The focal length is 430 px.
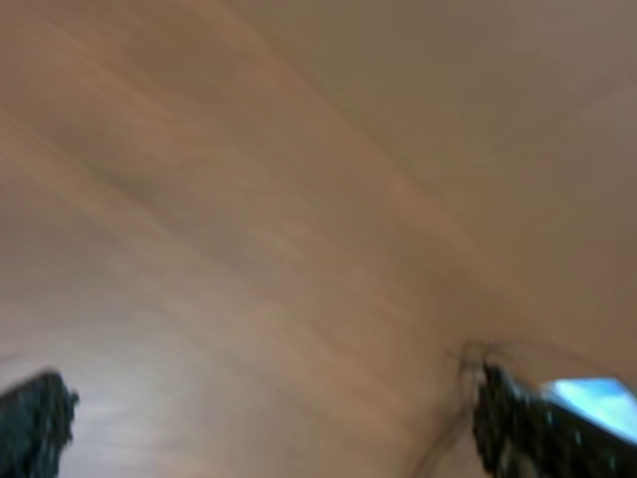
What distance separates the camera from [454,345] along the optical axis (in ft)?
2.142

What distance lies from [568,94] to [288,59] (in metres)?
0.387

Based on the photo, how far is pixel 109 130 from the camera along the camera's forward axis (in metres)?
0.406

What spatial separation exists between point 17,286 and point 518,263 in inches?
31.05

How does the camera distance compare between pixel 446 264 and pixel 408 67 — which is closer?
pixel 408 67

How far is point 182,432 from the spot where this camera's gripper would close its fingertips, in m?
0.298

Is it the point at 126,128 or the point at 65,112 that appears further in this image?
the point at 126,128

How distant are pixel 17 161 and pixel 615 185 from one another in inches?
30.19

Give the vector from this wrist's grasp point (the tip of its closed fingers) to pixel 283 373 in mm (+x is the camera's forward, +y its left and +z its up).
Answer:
(339, 26, -102)

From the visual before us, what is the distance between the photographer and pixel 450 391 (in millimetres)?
606

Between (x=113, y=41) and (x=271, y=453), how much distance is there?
455 millimetres

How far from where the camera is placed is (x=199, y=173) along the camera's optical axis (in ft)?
1.513

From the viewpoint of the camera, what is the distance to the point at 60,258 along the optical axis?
33.1cm

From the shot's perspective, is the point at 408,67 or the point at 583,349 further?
the point at 583,349

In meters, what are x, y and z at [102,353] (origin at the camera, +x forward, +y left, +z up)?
(0.326, 0.171, -0.091)

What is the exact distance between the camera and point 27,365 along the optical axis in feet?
0.947

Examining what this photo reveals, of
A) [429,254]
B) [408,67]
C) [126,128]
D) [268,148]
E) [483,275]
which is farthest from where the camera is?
[483,275]

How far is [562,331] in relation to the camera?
92.4cm

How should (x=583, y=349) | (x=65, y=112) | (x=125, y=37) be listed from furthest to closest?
(x=583, y=349) → (x=125, y=37) → (x=65, y=112)

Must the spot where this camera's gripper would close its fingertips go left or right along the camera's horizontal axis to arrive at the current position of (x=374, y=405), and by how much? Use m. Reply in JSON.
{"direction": "right", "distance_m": 0.074}

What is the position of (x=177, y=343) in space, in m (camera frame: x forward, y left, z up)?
(0.370, 0.125, -0.092)

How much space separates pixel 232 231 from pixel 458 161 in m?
0.413

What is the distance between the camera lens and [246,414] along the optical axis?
389mm

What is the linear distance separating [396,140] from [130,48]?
0.415m

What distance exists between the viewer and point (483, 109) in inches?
25.14

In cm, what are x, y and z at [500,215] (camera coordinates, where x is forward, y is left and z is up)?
(76.1, -30.7, 3.9)

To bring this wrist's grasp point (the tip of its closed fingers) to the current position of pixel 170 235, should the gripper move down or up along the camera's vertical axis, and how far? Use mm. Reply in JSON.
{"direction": "up", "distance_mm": 37}
